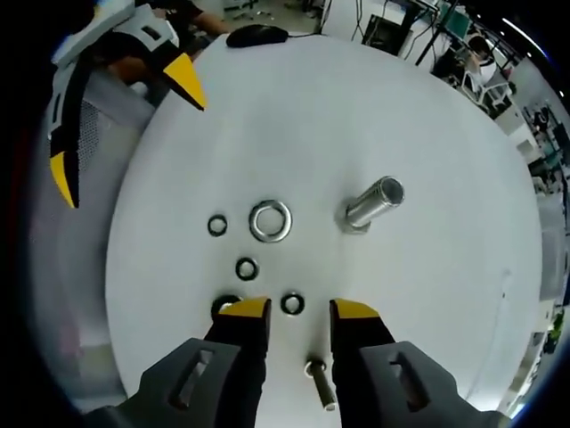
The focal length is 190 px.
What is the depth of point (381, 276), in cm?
14.7
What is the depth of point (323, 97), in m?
0.19
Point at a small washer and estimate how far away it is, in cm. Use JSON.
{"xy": [292, 303], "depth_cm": 13.8}
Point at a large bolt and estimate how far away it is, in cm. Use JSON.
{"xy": [370, 205], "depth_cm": 10.9}
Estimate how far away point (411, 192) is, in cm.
16.9
